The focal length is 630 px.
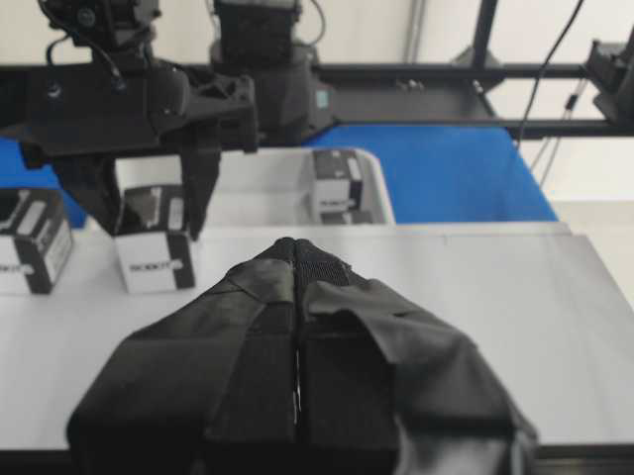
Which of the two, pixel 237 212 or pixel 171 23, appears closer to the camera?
pixel 237 212

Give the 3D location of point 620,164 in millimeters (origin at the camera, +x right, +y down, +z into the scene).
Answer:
(1069, -234, 2130)

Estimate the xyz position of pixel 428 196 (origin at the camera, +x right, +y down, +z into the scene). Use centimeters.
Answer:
(14.4, -4.3, 73.7)

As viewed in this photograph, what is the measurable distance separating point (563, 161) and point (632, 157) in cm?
23.9

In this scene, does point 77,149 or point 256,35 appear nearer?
point 77,149

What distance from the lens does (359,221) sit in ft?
2.019

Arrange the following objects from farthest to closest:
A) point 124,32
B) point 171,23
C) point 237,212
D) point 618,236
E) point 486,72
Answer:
point 618,236 > point 171,23 > point 486,72 > point 237,212 > point 124,32

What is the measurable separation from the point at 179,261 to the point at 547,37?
1628 millimetres

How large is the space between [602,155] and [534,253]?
5.820 ft

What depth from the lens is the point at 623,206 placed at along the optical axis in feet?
7.533

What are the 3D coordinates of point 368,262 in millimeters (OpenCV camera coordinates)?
(52, 25, 530)

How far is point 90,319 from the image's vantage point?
47.0 cm

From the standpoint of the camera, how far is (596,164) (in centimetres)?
212.5

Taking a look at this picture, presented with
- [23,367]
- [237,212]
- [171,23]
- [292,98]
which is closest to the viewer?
[23,367]

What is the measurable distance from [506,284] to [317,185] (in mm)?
236

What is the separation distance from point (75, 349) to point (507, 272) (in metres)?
0.344

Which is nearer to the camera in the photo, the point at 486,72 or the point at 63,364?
the point at 63,364

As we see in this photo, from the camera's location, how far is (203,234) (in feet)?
1.837

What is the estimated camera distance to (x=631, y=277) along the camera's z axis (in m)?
1.996

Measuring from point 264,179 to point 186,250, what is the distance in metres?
0.283

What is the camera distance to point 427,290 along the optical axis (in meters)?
0.506

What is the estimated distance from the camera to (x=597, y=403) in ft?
1.395

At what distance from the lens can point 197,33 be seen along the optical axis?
1.690 meters
